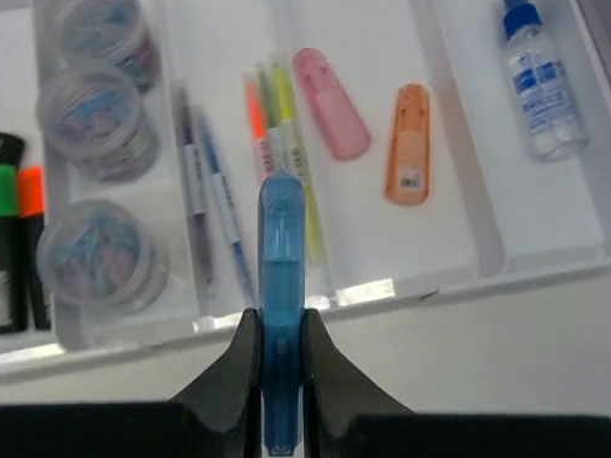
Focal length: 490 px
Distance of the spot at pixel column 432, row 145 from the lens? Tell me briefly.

340 mm.

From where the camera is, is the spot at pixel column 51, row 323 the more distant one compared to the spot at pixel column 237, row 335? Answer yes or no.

yes

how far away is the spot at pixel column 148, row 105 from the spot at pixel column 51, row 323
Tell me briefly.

About 159 mm.

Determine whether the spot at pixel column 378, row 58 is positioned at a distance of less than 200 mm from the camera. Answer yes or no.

no

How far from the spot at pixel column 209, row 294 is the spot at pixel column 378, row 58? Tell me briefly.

Roughly 207 mm in a straight line.

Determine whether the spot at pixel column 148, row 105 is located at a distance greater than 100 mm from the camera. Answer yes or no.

yes

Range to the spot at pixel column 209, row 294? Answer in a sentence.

It's about 302 mm away.

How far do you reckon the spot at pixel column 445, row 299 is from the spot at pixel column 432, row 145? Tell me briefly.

Roughly 107 mm.

